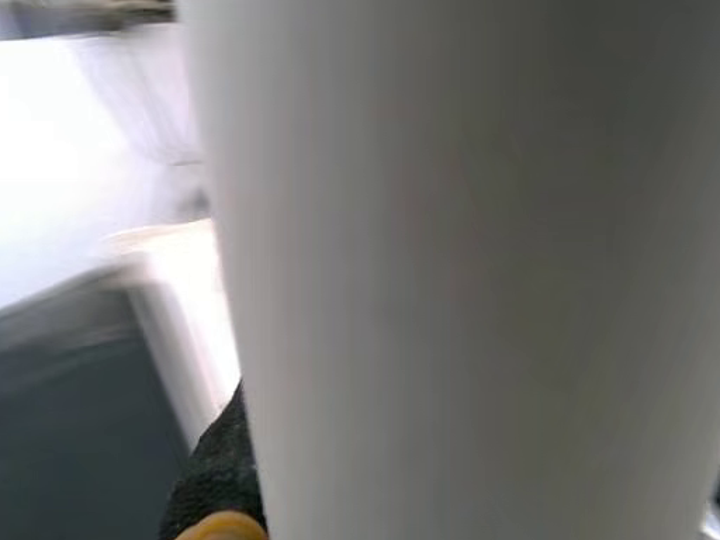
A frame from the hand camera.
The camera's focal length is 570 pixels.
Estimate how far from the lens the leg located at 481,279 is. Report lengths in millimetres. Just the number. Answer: 45
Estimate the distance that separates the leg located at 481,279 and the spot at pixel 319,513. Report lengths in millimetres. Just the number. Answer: 33
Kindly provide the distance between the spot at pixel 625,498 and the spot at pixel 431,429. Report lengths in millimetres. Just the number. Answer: 20
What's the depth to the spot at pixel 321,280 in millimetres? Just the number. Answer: 49
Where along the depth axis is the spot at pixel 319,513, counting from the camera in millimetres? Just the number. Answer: 61
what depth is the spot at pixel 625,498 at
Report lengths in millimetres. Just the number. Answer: 54
